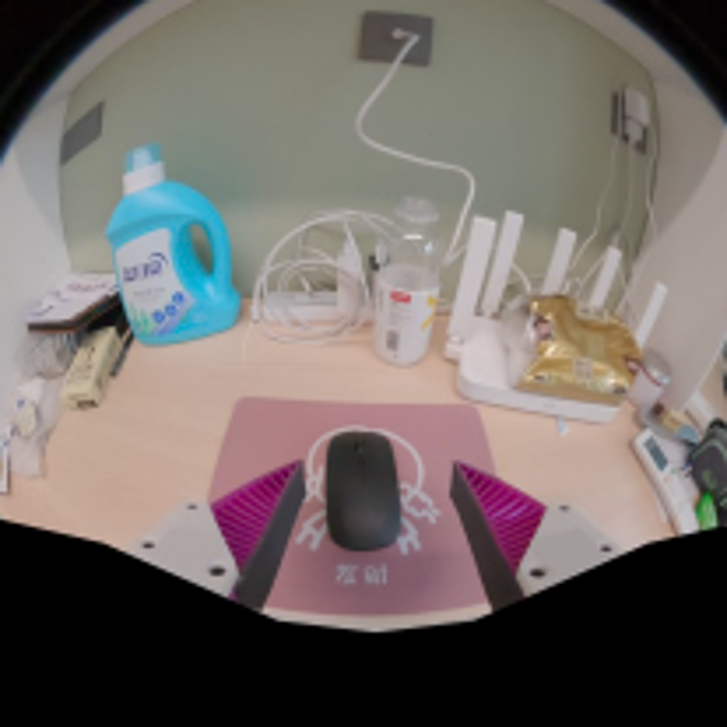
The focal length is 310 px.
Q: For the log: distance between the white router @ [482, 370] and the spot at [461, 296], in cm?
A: I'd say 8 centimetres.
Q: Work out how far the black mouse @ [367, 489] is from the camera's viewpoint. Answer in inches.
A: Somewhere near 9 inches.
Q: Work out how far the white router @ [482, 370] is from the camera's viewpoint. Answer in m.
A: That's 0.32 metres.
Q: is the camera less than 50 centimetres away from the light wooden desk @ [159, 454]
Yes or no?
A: Yes.
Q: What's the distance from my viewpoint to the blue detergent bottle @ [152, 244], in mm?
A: It's about 283 millimetres away.
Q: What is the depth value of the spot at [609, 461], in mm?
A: Looks like 253 millimetres.
